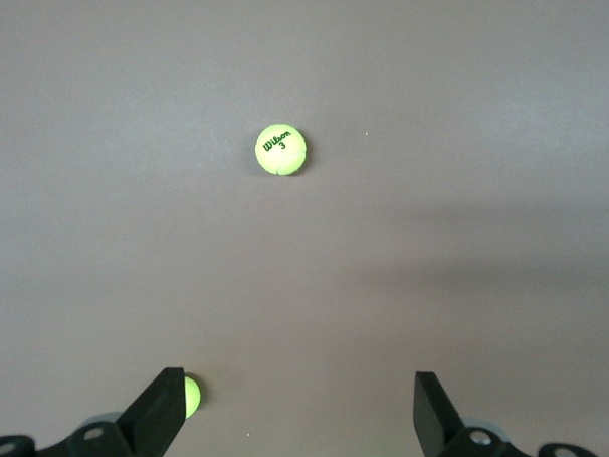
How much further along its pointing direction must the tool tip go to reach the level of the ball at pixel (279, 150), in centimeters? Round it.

36

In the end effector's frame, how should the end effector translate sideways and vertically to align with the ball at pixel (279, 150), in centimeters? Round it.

left: 5, up: 16

